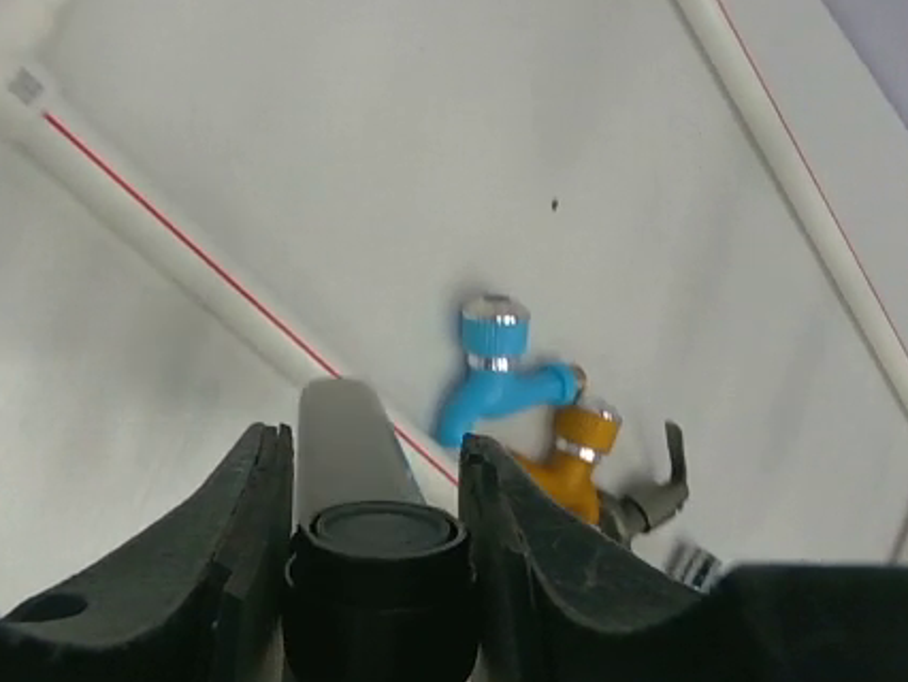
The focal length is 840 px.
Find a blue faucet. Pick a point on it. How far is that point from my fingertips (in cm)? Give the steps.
Where the fingertips would meet: at (377, 444), depth ≈ 14.9 cm
Blue faucet: at (495, 388), depth ≈ 47.8 cm
Ahead = object depth - fingertip depth = 47.8 - 14.9 = 32.9 cm
Right of the fingertips ≈ 6.0 cm
Down from the fingertips ≈ 0.9 cm
Distance = sqrt(ahead^2 + right^2 + down^2) = sqrt(32.9^2 + 6.0^2 + 0.9^2) = 33.5 cm
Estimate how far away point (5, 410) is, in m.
0.348
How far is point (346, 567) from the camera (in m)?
0.115
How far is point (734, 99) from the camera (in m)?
0.633
